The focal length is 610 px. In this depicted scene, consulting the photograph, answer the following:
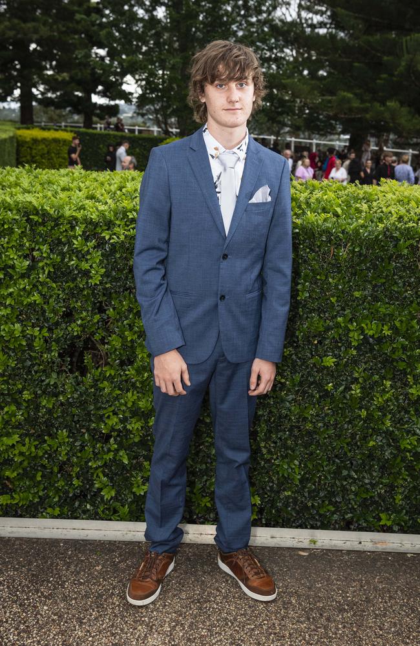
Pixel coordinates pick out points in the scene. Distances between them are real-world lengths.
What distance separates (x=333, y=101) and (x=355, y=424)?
23.0 metres

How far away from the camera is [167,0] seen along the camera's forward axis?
30.0m

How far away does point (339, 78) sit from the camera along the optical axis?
25.3 metres

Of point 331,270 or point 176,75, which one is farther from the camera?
point 176,75

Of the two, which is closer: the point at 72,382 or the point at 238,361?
the point at 238,361

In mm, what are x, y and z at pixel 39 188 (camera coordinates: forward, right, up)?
(3461, -973, 767)

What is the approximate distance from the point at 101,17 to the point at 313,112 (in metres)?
13.5

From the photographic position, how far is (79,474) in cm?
341

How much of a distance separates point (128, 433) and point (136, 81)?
28905mm

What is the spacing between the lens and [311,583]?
304 centimetres

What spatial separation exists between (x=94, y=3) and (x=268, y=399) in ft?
129

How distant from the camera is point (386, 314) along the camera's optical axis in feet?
10.2

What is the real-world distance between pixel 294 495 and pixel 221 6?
2953 cm

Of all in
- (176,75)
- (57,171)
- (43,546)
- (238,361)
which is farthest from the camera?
(176,75)

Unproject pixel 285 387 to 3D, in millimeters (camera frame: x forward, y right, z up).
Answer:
(3266, 404, -345)

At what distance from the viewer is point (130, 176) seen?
4.70 m

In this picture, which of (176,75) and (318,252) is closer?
(318,252)

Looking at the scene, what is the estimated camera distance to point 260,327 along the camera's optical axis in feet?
9.00

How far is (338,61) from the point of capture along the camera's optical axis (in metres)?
25.4

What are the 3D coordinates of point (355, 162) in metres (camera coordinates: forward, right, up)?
(17.41, 4.15, 4.60)

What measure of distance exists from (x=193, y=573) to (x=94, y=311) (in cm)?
143

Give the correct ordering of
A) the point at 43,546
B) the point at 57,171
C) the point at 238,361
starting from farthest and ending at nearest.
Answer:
the point at 57,171 > the point at 43,546 > the point at 238,361

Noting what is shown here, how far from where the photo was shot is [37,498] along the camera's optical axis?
3434 mm
